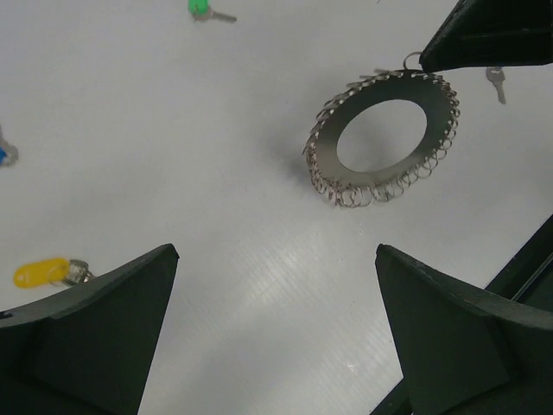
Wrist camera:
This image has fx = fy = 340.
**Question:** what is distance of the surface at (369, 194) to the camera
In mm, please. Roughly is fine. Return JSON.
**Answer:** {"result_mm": 373}

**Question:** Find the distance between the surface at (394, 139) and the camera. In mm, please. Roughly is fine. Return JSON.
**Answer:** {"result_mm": 396}

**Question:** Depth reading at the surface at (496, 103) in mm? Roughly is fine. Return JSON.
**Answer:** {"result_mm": 428}

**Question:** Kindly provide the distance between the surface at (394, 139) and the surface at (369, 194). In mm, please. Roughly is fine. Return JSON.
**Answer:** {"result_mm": 78}

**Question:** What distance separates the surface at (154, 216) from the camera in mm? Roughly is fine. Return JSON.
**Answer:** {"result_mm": 340}

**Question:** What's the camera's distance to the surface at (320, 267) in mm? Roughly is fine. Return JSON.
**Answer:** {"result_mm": 346}

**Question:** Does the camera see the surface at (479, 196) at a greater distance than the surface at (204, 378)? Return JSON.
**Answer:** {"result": true}

